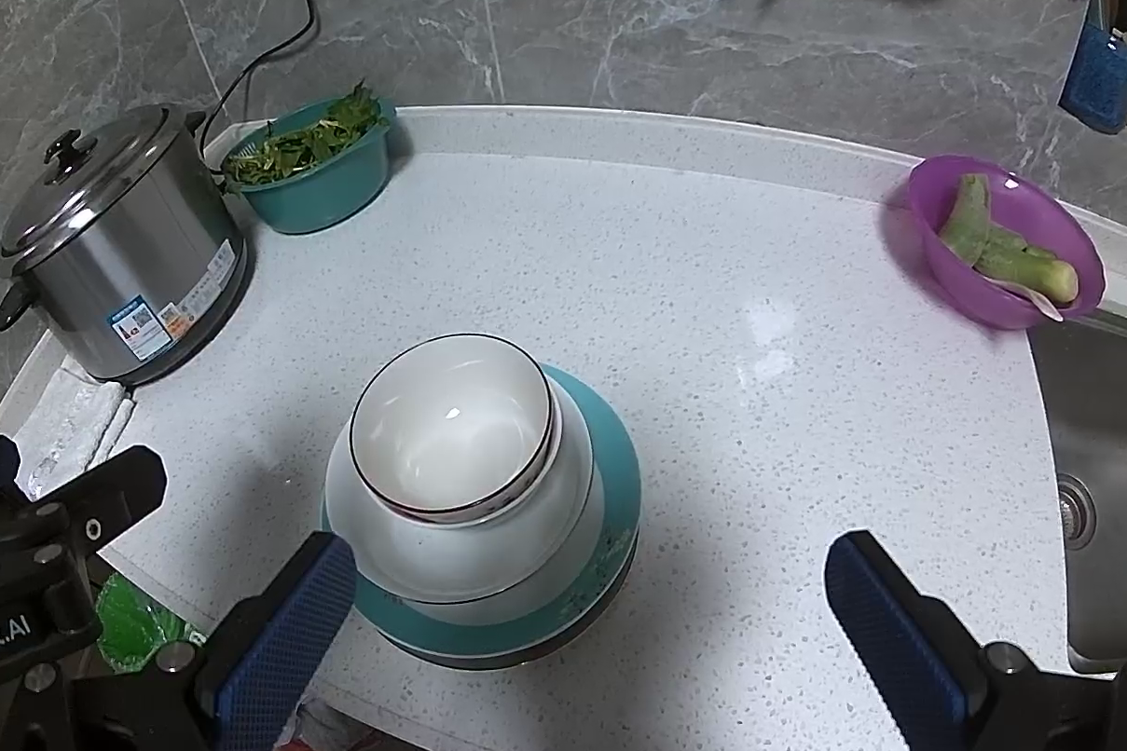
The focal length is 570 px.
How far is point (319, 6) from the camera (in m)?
0.520
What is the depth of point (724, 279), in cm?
49.3
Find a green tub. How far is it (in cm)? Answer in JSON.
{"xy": [304, 203], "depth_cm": 54.3}
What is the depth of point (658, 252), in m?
0.519
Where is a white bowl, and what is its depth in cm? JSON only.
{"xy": [448, 430], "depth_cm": 34.7}
